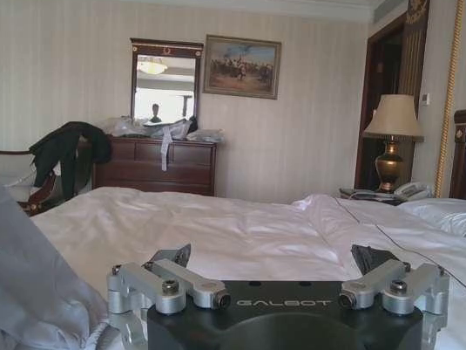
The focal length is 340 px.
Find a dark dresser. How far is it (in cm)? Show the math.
Pixel: (134, 165)
Endpoints: (108, 162), (214, 169)
Size in pixels = √((214 - 108)² + (169 - 162)²) = 106 px
Actual size ≈ 101.4 cm
Depth = focal length × actual size / size in pixels = 340 × 101.4 / 106 = 325.2 cm
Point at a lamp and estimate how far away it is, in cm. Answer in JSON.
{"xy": [394, 124], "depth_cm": 240.6}
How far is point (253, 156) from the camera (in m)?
3.831
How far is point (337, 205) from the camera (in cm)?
154.6
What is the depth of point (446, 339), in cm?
53.4
